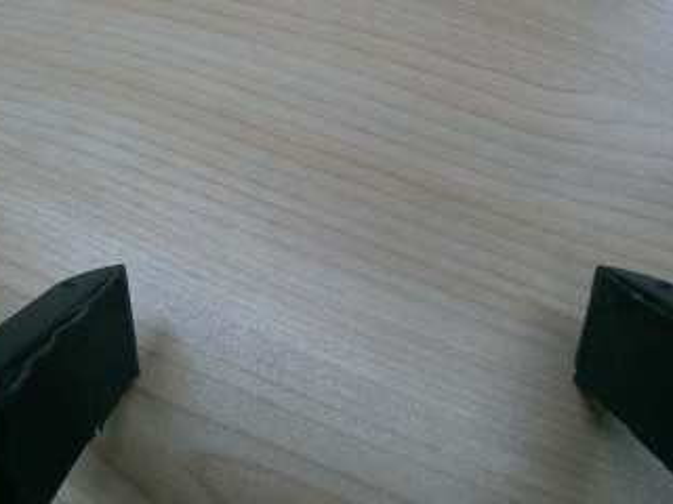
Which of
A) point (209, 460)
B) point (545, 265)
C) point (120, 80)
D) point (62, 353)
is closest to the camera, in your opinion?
point (62, 353)

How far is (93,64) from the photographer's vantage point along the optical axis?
0.132m

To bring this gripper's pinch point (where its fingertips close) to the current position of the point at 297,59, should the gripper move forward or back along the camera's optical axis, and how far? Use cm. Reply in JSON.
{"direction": "forward", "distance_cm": 2.3}

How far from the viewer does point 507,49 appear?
140 millimetres

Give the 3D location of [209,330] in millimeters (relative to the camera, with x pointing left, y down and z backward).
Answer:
(27, 17, -97)

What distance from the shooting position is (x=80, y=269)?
0.103 meters

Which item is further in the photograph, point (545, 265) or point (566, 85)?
point (566, 85)

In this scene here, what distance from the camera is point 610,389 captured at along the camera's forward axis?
78 mm

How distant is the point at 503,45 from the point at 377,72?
0.041 m

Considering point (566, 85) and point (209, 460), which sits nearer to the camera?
point (209, 460)

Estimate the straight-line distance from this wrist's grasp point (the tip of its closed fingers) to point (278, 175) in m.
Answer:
0.032

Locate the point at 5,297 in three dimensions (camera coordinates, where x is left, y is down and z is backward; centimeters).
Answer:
(7.4, 1.0, -9.9)

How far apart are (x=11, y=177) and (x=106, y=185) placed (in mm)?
25

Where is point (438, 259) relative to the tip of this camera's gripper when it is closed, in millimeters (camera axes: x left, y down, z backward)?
(-20, -5, 6)

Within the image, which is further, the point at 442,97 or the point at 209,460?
the point at 442,97

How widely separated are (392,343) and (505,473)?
1.25 inches

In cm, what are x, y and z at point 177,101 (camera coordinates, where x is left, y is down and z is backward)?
(4.5, -4.2, -12.6)

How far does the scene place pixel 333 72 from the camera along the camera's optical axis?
0.438ft

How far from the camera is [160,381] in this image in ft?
0.301

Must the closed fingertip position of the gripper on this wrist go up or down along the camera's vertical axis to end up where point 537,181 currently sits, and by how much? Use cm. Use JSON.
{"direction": "up", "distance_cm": 2.4}

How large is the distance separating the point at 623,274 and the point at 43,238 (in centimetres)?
12.1

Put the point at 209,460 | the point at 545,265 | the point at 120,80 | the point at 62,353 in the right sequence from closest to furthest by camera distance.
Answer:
the point at 62,353
the point at 209,460
the point at 545,265
the point at 120,80

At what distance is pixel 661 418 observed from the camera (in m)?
0.070

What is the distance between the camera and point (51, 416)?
0.191 ft

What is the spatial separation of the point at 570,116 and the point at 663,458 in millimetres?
92

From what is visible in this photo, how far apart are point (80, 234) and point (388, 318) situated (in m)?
0.075

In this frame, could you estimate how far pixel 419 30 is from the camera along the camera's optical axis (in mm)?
143
